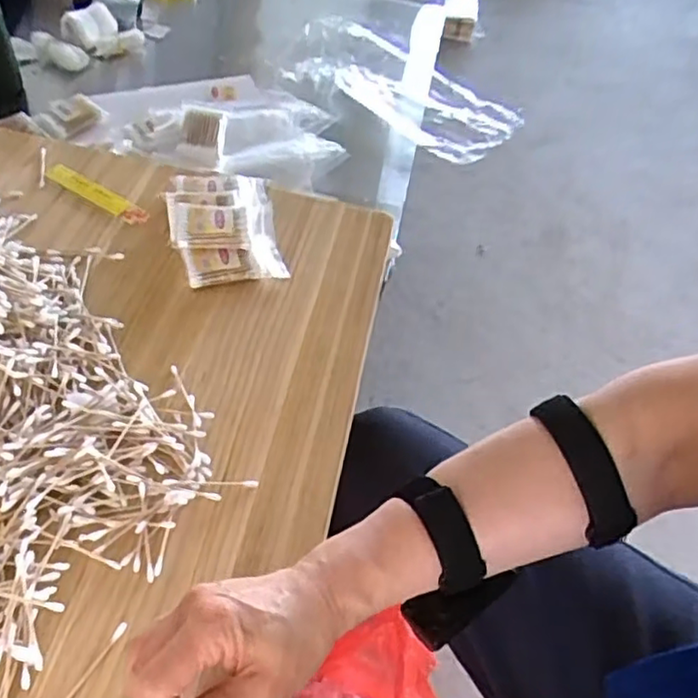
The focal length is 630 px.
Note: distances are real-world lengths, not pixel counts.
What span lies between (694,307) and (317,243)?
121.1 centimetres

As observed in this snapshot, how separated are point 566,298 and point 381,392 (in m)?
0.575

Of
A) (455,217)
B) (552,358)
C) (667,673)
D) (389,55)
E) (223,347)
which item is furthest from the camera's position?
(455,217)

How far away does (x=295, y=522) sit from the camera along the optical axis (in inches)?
19.21

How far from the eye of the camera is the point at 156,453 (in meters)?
0.502

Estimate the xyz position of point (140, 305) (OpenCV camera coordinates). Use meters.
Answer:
(-0.212, -0.044, 0.628)

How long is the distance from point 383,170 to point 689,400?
2.302 feet

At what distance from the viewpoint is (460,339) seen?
4.841 feet

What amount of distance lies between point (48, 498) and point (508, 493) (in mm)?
332

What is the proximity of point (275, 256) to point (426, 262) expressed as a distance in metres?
0.914

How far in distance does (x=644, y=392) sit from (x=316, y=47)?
98.1 cm

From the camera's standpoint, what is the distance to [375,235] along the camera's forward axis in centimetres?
76.3

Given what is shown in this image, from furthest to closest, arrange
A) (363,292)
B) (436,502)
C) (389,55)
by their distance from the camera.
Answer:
(389,55), (363,292), (436,502)

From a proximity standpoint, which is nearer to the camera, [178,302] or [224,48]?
[178,302]

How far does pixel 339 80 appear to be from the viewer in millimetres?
1094

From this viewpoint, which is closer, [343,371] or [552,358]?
[343,371]

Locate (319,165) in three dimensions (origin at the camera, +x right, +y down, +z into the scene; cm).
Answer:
(-4.5, -25.8, 91.8)

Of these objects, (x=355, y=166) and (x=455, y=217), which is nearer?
(x=355, y=166)

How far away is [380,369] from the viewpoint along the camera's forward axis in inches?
52.91

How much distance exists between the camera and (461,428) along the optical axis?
1.323m

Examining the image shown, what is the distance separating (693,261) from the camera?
171.9cm

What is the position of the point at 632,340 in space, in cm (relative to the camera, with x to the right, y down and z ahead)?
(64.1, -1.5, 152.1)

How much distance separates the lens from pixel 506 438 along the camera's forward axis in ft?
1.272
